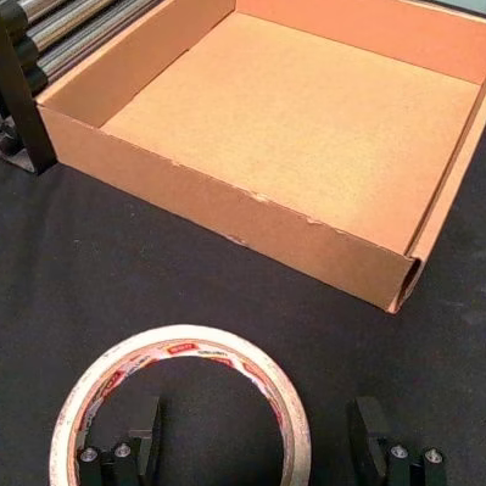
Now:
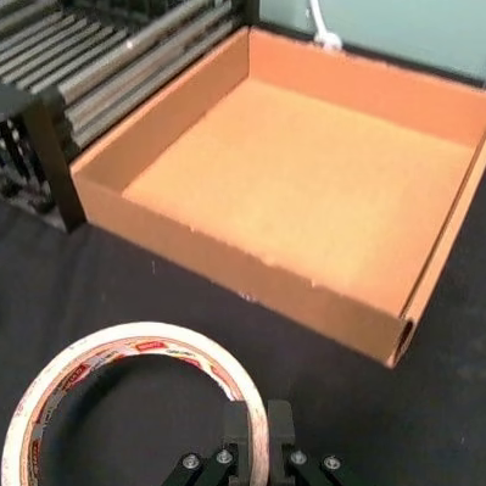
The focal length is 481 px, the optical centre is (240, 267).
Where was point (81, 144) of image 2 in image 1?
[48, 73]
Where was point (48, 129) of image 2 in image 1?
[7, 50]
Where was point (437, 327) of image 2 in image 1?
[442, 271]
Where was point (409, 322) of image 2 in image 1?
[416, 261]
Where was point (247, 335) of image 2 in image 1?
[236, 282]
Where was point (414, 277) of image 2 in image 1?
[416, 219]
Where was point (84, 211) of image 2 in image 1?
[54, 149]
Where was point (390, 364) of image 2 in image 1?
[392, 310]
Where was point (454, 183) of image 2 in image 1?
[458, 122]
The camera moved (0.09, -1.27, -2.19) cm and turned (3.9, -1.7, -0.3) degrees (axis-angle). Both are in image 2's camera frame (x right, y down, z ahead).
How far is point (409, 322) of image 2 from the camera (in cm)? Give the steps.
In image 1: (416, 261)
Lens distortion: small
Without the rotation = (416, 261) rotated by (-3.9, 1.7, 0.3) degrees = (433, 295)
Shift in y = 295 - 322 = -27 px
Pixels from centre = 295 - 267 = 28 px
Depth = (focal length * move down - pixels from centre * move ahead) / shift = (481 * (-1.27) - 28 * (-2.19)) / (-27) = (-610.87 - (-61.32)) / (-27) = -549.55 / (-27) = 20.4 cm
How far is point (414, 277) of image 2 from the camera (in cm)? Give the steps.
In image 1: (416, 219)
Lens distortion: small
Without the rotation = (416, 219) rotated by (-3.9, 1.7, 0.3) degrees = (432, 253)
Shift in y = 253 - 277 = -24 px
Pixels from centre = 253 - 267 = -14 px
Depth = (focal length * move down - pixels from centre * move ahead) / shift = (481 * (-1.27) - (-14) * (-2.19)) / (-24) = (-610.87 - 30.66) / (-24) = -641.53 / (-24) = 26.7 cm
